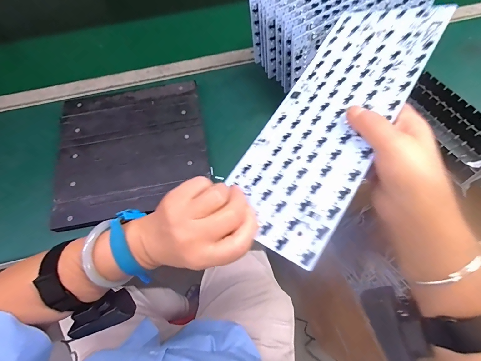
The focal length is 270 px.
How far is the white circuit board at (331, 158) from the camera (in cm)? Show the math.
Edge pixels: (440, 5), (293, 263)
Physical size ≈ 30.3 cm
Size in pixels = √((440 − 293)² + (263 − 5)²) = 297 px
Depth = focal length × physical size / size in pixels = 270 × 30.3 / 297 = 27.5 cm
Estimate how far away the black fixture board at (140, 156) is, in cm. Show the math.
Edge pixels: (55, 168), (205, 143)
Physical size ≈ 26.1 cm
Size in pixels = √((205 − 55)² + (168 − 143)²) = 152 px
Depth = focal length × physical size / size in pixels = 270 × 26.1 / 152 = 46.4 cm
